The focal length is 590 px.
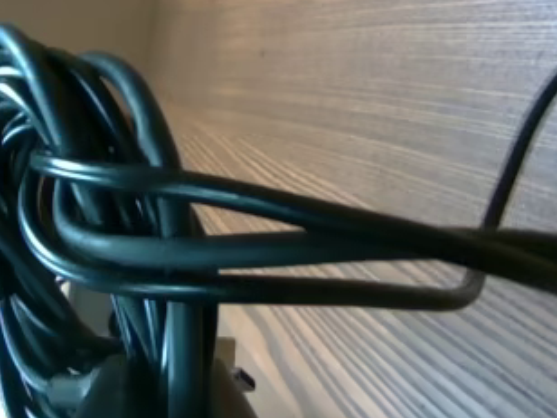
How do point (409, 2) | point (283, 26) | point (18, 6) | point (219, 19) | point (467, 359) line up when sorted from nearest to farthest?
point (467, 359) → point (409, 2) → point (283, 26) → point (219, 19) → point (18, 6)

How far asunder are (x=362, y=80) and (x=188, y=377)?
0.310m

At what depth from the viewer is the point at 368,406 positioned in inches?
13.23

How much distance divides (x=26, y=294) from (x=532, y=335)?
0.678ft

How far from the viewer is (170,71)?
2.401 ft

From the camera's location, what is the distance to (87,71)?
8.7cm

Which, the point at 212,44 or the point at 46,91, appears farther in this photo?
the point at 212,44

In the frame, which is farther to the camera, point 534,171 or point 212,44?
point 212,44

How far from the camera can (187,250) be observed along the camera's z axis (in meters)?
0.074

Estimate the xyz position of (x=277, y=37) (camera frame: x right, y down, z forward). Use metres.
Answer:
(-0.002, -0.139, 0.474)

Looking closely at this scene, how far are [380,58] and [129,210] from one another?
29.7 centimetres

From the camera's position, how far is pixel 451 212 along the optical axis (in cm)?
29.6

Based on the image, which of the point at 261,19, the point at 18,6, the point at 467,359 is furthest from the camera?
the point at 18,6

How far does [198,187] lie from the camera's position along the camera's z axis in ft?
0.248

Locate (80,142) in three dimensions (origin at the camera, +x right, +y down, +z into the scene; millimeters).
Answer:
(-28, -10, 81)

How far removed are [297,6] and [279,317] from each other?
0.762 feet

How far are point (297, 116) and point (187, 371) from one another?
1.193 ft

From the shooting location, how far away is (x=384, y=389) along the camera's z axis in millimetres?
326

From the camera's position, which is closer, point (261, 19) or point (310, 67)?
point (310, 67)

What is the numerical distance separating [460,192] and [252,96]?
0.254 meters

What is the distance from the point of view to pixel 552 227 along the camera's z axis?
24.9 cm

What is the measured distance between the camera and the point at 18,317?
0.378 ft

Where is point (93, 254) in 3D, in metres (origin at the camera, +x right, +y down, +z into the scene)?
(-0.025, 0.006, 0.078)
